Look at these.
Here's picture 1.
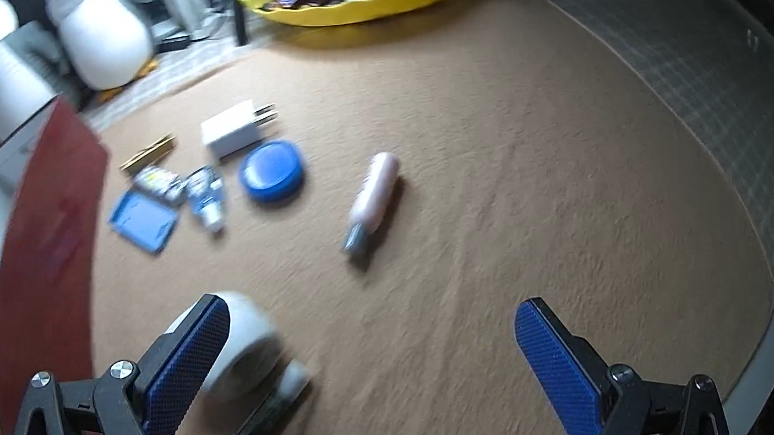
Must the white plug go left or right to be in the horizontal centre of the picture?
Right
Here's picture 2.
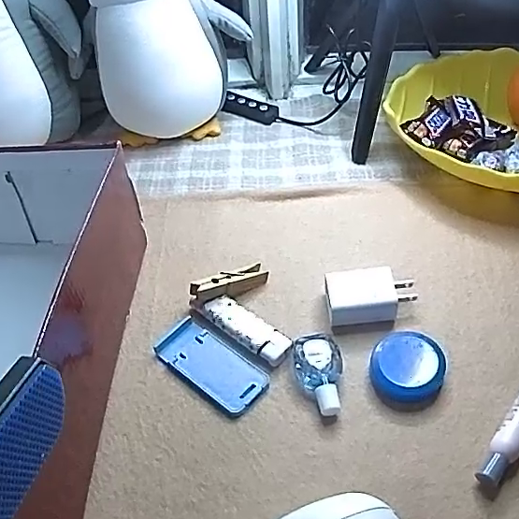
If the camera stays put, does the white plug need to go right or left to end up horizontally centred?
Left
